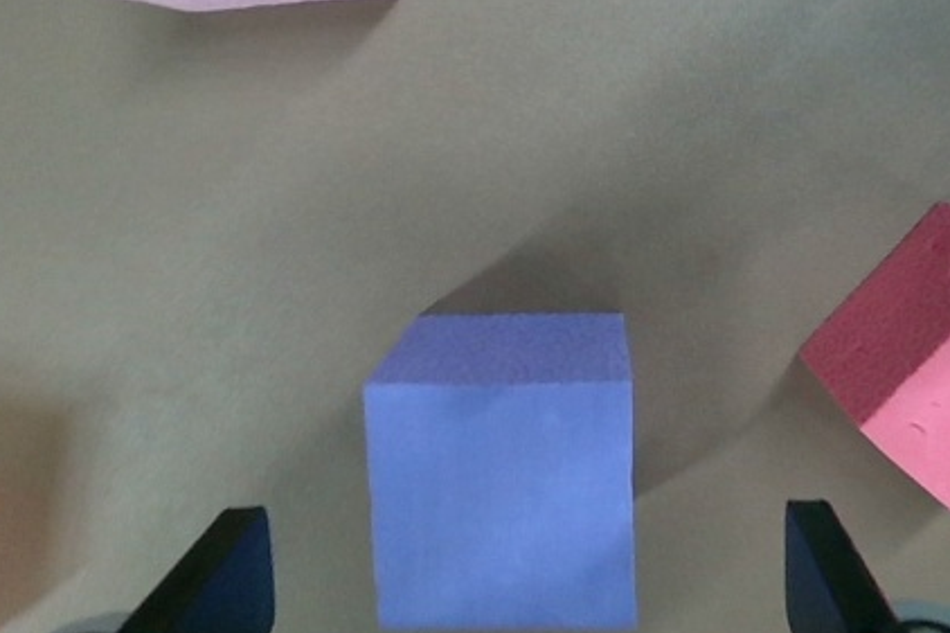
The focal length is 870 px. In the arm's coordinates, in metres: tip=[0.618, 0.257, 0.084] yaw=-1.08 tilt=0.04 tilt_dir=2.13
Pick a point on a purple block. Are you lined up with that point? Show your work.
Purple block: at (498, 413)
Spot straight below the gripper: (541, 452)
Offset right in the image ≈ -0.009 m
Offset up in the image ≈ 0.009 m
Image right, in the arm's axes = (cos(yaw), sin(yaw)) = (cos(-1.08), sin(-1.08)) = (0.471, -0.882)
Image up, in the arm's axes = (-sin(yaw), cos(yaw)) = (0.882, 0.471)
Move = offset right × image right + offset up × image up = -0.009 × (0.471, -0.882) + 0.009 × (0.882, 0.471) = (0.004, 0.012) m
Target = tip + move = (0.618, 0.257) + (0.004, 0.012) = (0.622, 0.269) m
Length of the move = √(0.004² + 0.012²) = 0.013 m
Lined up (within 0.02 m)? 0.013 < 0.02, so yes
